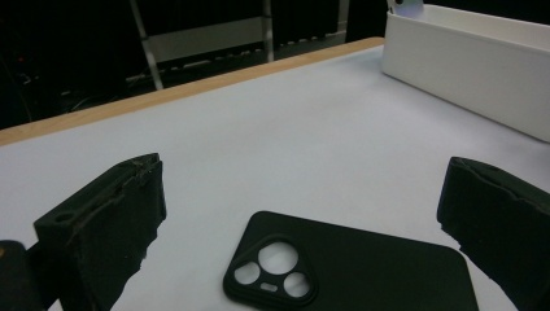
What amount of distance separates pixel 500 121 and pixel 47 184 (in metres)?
0.52

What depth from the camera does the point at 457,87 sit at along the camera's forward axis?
36.9 cm

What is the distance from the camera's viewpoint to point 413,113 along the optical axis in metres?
0.37

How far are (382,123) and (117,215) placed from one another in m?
0.34

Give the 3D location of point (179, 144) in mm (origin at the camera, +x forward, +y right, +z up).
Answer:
(334, -112, 13)

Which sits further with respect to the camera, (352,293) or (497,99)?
(497,99)

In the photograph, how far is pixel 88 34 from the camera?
1.40 m

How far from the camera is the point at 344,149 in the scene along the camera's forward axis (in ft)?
1.04

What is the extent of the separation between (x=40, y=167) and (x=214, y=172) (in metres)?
0.20

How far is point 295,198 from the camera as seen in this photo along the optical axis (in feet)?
0.85

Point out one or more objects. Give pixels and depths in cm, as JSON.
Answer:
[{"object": "white tray", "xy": [466, 71], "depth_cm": 35.0}, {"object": "black phone case", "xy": [357, 268], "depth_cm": 19.4}]

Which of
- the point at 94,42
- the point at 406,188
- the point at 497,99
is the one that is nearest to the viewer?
the point at 406,188

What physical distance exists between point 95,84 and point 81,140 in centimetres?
156.2

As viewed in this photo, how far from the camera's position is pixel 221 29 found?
5.539 feet

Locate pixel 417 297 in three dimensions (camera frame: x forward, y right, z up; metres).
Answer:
(0.177, 0.091, -0.091)

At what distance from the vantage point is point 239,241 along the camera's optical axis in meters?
0.23

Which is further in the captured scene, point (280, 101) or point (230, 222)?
point (280, 101)

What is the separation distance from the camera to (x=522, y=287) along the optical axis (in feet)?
0.22
